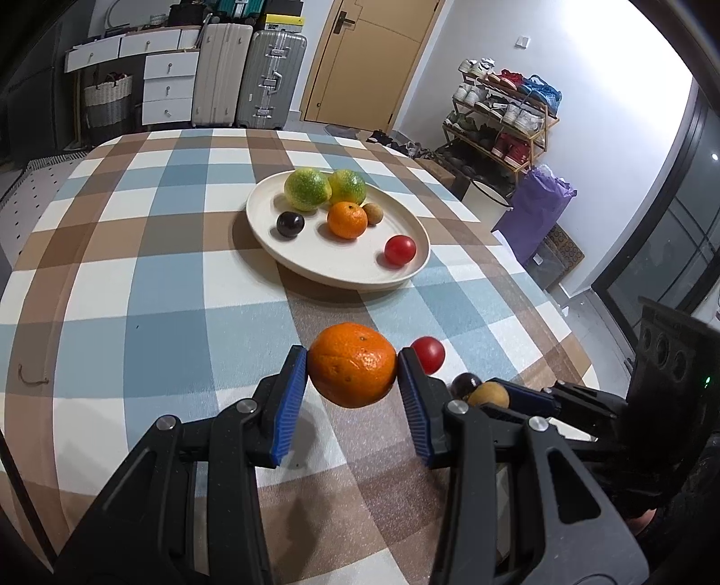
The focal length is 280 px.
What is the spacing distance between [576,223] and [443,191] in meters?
1.358

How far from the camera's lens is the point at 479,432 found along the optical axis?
2.45 inches

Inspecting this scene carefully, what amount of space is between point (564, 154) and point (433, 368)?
1837 mm

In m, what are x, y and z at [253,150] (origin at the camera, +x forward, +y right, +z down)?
(0.444, -0.182, -0.241)

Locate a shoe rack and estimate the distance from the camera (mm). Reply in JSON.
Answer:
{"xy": [504, 117], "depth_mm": 1286}

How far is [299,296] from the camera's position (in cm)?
24.8

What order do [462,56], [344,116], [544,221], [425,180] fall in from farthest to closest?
[344,116]
[462,56]
[544,221]
[425,180]

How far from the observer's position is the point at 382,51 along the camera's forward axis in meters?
1.824

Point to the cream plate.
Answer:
(315,266)

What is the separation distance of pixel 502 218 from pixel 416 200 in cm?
124.1

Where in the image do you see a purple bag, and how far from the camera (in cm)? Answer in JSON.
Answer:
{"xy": [536, 216], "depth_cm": 127.8}

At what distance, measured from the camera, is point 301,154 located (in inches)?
18.98

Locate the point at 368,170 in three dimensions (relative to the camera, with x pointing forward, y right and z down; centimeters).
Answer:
(52.2, 3.2, -22.3)

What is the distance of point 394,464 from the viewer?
16.5cm

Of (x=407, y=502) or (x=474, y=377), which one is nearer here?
(x=407, y=502)

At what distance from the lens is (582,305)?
157.4 cm

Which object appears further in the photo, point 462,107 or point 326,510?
point 462,107

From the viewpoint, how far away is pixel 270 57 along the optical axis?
133.2 centimetres

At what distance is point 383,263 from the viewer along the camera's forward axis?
0.315 meters

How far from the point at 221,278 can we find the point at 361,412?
0.166m
